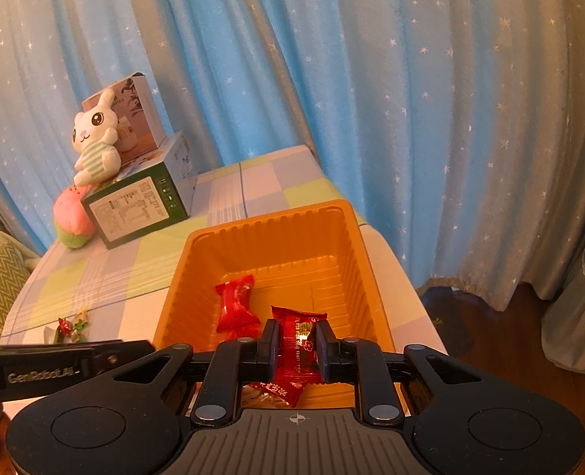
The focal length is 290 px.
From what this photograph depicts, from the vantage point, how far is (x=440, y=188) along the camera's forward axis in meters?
0.850

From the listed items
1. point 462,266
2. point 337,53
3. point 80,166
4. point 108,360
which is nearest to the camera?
point 108,360

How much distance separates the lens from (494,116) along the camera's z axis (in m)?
0.654

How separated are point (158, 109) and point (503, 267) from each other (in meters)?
1.252

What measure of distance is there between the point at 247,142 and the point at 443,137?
0.569 meters

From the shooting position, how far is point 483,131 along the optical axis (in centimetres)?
69.5

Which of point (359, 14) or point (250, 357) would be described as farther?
point (359, 14)

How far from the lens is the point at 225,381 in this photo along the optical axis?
6.8cm

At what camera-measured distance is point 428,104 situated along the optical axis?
673mm

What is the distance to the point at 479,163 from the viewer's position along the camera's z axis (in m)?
0.763

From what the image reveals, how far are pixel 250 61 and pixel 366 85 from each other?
30.5cm

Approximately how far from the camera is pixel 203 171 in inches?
30.05

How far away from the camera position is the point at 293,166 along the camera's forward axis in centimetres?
63.9

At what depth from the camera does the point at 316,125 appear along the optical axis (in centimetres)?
75.1

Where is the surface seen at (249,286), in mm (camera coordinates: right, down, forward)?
(-49, 56, 340)

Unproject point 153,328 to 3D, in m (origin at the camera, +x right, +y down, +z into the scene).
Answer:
(-0.187, 0.119, 0.355)

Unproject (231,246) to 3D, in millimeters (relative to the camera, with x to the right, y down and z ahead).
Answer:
(-80, 12, 386)

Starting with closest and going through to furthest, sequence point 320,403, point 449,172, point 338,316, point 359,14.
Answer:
point 320,403, point 338,316, point 359,14, point 449,172

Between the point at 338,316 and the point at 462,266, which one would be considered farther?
the point at 462,266

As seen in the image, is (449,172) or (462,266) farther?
(462,266)

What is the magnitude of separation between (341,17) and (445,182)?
1.900 feet

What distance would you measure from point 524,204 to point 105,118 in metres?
1.144

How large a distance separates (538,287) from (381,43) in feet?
3.797
